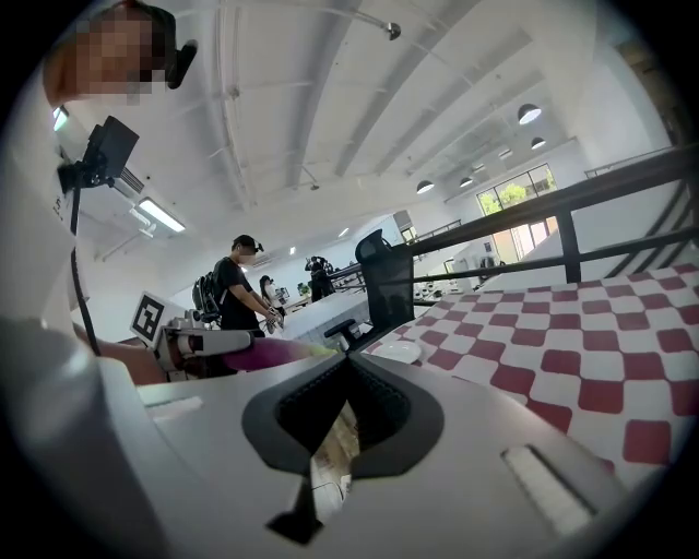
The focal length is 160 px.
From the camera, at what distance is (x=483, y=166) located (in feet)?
12.928

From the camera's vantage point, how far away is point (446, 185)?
548.0cm

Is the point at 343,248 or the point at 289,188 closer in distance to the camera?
the point at 289,188

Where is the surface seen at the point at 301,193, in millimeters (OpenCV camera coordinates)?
(-1340, -2293, 4267)

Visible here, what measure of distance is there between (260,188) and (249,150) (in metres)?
1.237

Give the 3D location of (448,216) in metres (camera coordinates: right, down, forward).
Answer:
(3.726, -2.230, 5.540)

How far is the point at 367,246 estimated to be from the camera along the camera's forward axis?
41.01 inches

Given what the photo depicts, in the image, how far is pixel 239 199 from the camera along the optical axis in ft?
10.365

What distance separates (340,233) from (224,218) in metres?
3.333

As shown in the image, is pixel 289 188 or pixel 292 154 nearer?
pixel 292 154

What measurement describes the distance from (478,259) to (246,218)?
7.388 meters

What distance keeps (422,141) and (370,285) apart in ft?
15.851

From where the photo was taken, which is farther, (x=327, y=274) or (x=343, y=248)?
(x=343, y=248)

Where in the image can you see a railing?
[612,188]

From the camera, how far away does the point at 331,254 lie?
17.183ft

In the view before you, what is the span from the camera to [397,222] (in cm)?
547.4

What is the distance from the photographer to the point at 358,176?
4738 millimetres

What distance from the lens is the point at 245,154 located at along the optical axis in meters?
2.057
